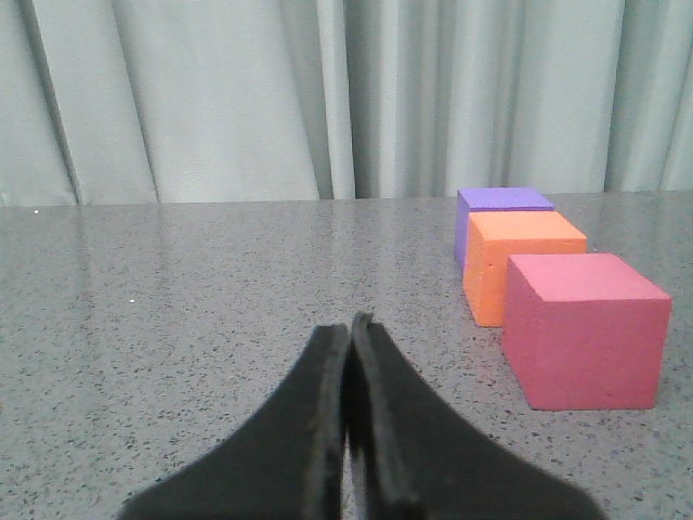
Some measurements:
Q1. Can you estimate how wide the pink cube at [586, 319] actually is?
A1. 3.2 inches.

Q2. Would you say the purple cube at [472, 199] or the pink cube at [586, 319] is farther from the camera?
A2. The purple cube.

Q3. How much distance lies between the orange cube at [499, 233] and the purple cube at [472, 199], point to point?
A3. 3.3 inches.

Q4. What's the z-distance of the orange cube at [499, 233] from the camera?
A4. 13.2 inches.

